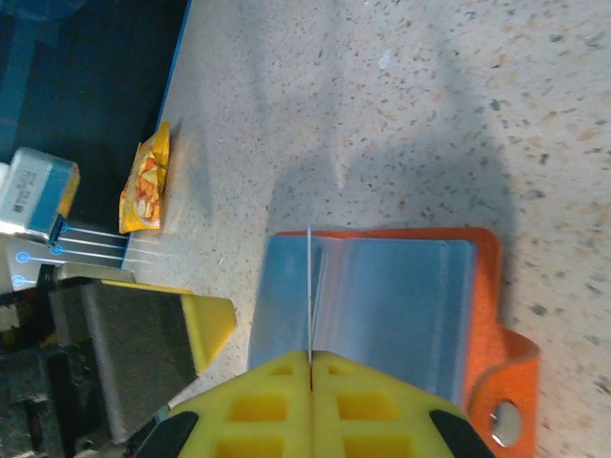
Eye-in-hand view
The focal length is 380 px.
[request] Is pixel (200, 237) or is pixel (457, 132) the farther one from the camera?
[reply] Pixel (200, 237)
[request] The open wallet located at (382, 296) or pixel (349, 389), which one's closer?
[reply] Pixel (349, 389)
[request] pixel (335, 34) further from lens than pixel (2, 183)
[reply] Yes
